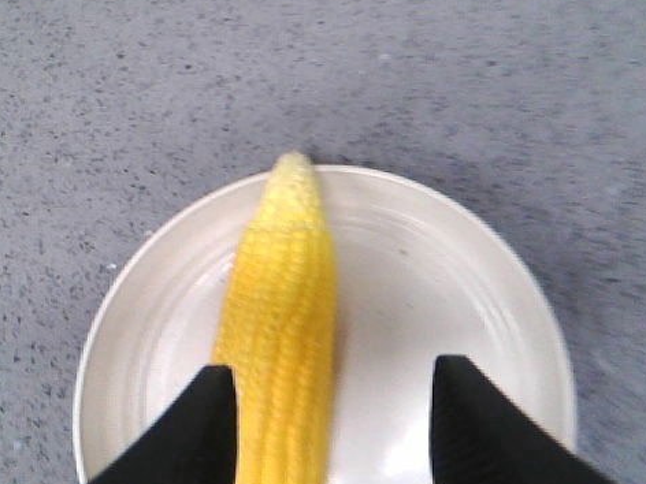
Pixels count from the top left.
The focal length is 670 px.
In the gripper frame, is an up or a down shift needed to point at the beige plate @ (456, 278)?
down
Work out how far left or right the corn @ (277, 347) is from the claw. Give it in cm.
left: 1.9 cm
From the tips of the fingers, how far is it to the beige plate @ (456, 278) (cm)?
16.7 cm
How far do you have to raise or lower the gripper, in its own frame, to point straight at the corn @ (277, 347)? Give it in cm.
down: 5.1 cm
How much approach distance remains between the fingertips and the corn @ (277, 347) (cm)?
10.9 cm
